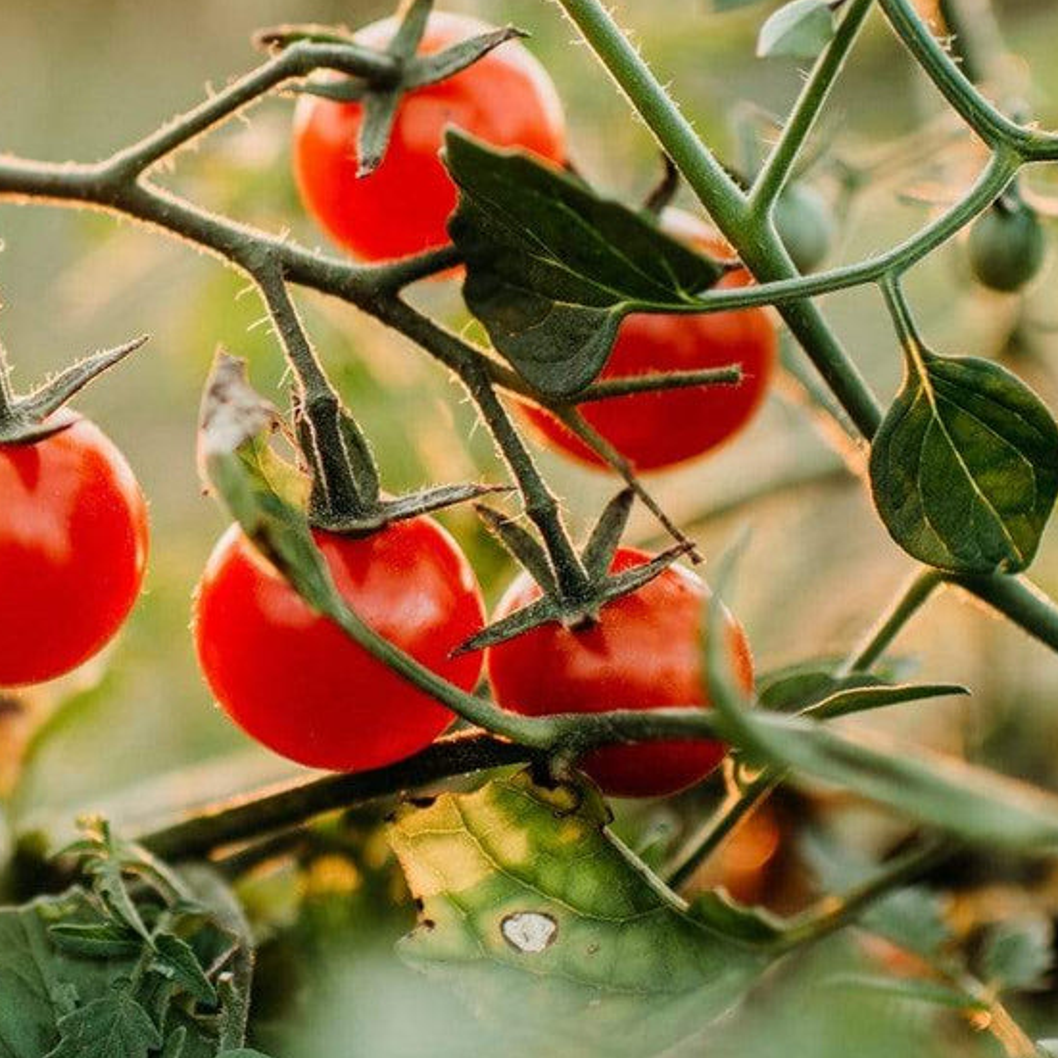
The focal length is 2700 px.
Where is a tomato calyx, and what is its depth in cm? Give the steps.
Position in the image: (392, 66)
Edge pixels: (306, 95), (513, 25)
Span in the image = sqrt((513 - 306)**2 + (95 - 25)**2) = 219 px
Physical span ~ 2.1 cm
Distance from the camera = focal length * physical span / span in the image = 2700 * 2.1 / 219 = 25.9 cm
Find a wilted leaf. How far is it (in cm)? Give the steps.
Position in the image: (557, 897)
Edge pixels: (392, 824), (738, 989)
Span in the image = sqrt((738 - 392)**2 + (989 - 824)**2) = 383 px
Physical span ~ 3.5 cm
Distance from the camera = focal length * physical span / span in the image = 2700 * 3.5 / 383 = 24.7 cm
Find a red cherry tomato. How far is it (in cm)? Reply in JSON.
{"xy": [4, 552], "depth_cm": 26.0}
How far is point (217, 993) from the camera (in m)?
0.253
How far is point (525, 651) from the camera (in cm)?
26.3
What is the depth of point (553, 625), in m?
0.261
